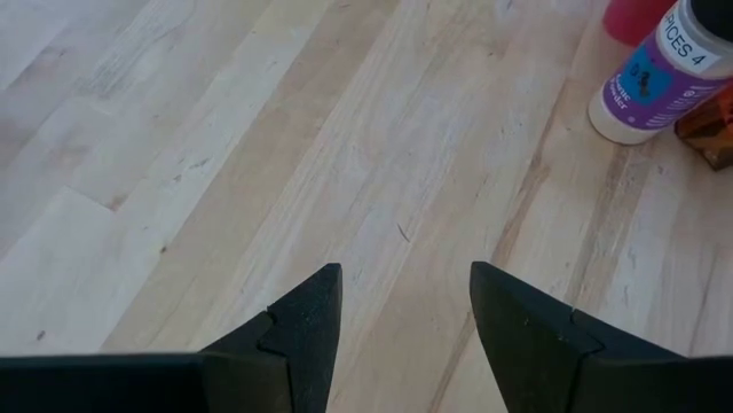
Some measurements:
<question>depth of point (361, 363)
(Unit: m) Digits only.</question>
<answer>0.211</answer>
<question>Quick one: depth of point (438, 394)? (Unit: m) Digits only.</question>
<answer>0.204</answer>
<question>Checking: how far is point (148, 348) from my camera right now? (Unit: m) Digits only.</question>
<answer>0.217</answer>
